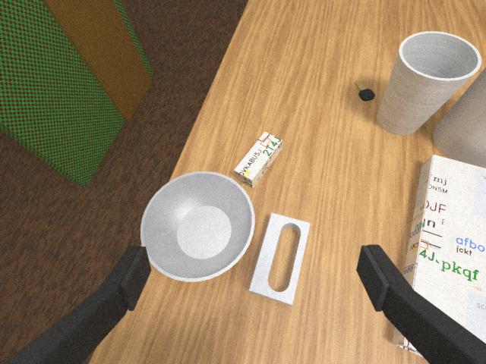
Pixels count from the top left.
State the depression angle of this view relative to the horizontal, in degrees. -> 61
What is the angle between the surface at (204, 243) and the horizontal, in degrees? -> 0
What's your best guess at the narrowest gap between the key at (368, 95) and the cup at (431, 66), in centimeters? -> 1.8
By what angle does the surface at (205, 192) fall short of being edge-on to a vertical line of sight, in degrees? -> 41
